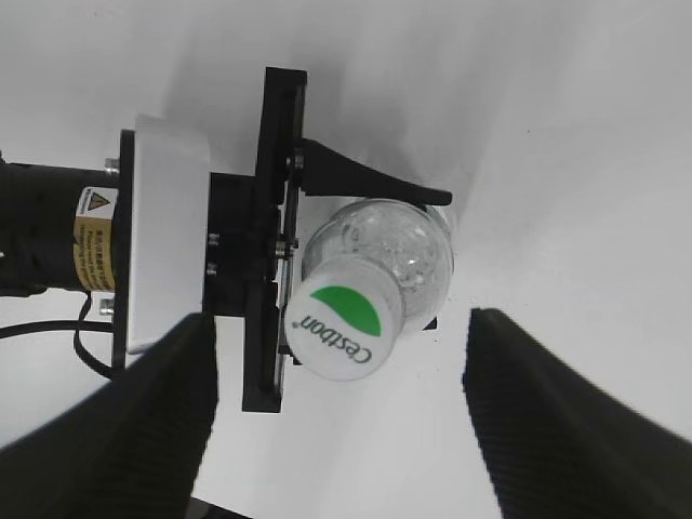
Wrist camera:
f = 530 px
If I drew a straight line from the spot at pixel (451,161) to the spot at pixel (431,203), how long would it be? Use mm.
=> My estimate is 77mm.
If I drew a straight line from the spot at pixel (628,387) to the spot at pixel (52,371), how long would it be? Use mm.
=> My estimate is 376mm.
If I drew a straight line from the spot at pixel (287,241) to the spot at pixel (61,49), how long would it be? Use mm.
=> My estimate is 231mm.
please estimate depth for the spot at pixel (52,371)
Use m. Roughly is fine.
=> About 0.38m from the camera.
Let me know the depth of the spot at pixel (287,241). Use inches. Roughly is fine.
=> About 9in.
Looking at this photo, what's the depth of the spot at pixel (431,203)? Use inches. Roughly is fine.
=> Somewhere near 9in.
